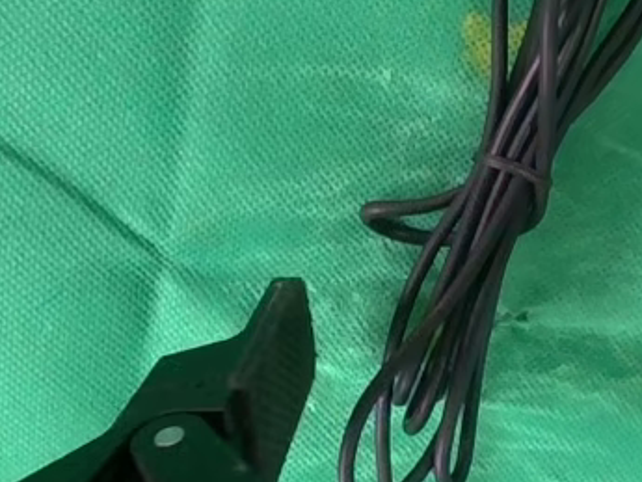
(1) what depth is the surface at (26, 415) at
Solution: Roughly 19.0 centimetres
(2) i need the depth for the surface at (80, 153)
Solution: Roughly 17.3 centimetres
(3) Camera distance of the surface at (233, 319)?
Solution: Roughly 18.2 centimetres
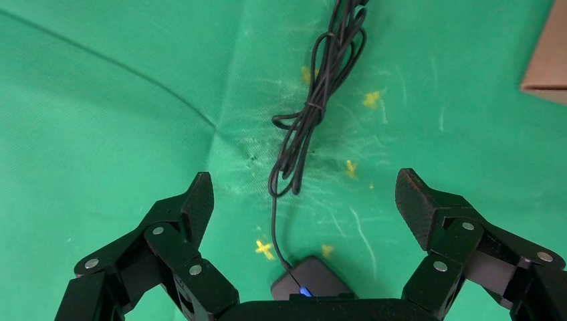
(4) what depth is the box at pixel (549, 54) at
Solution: Roughly 24.6 centimetres
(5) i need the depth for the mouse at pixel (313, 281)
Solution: Roughly 26.5 centimetres
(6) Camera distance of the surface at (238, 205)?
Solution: Roughly 23.7 centimetres
